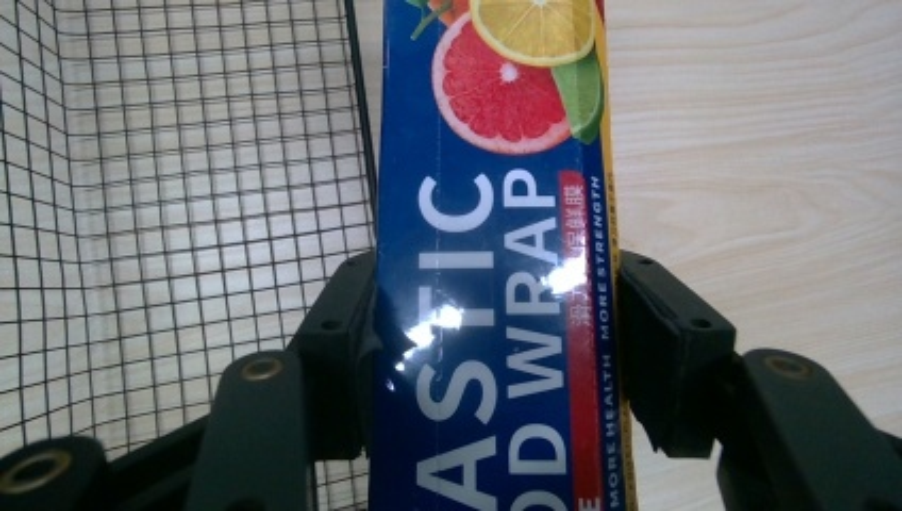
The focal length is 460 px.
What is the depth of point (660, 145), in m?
0.278
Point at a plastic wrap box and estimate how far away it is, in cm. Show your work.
Position in the image: (500, 265)
Edges: (377, 255), (609, 255)
Apparent size = 609 − 377 = 232 px
Real size ≈ 3.9 cm
Depth = focal length × real size ÷ apparent size = 460 × 3.9 ÷ 232 = 7.7 cm
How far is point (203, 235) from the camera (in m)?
0.237
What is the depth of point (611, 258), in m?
0.079
